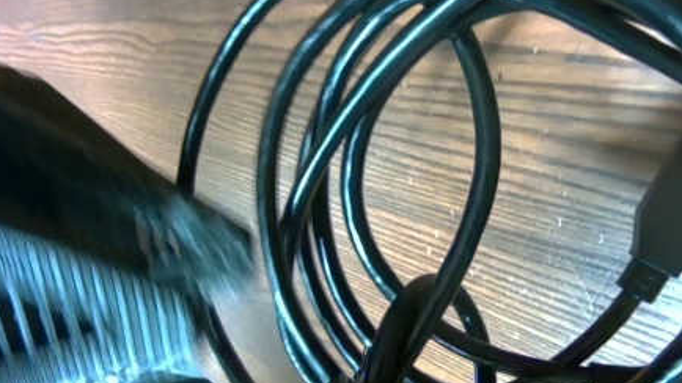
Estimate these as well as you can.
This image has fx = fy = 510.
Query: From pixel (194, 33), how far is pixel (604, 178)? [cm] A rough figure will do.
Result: around 21 cm
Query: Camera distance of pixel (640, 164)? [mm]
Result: around 122 mm
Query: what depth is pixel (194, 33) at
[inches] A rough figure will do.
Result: around 10 in
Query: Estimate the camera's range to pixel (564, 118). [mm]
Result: around 132 mm
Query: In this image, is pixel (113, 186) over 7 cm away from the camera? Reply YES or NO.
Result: YES
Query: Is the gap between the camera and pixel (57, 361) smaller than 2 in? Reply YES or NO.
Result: NO
